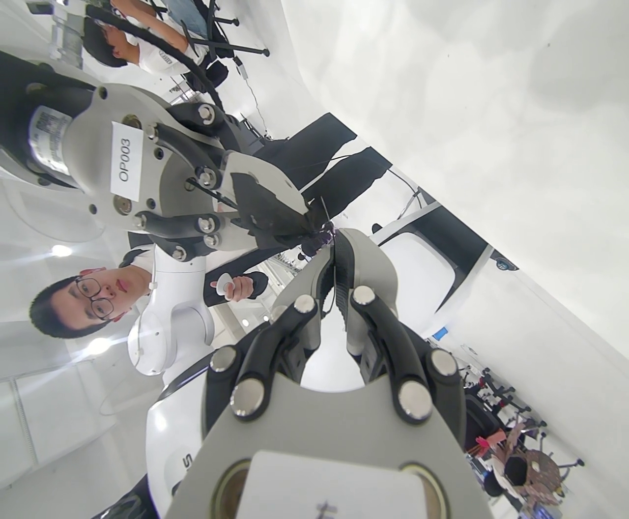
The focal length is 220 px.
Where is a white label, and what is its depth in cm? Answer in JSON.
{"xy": [128, 139], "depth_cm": 10.7}
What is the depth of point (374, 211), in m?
2.508
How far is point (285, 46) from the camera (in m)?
1.789
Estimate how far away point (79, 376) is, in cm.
369.6
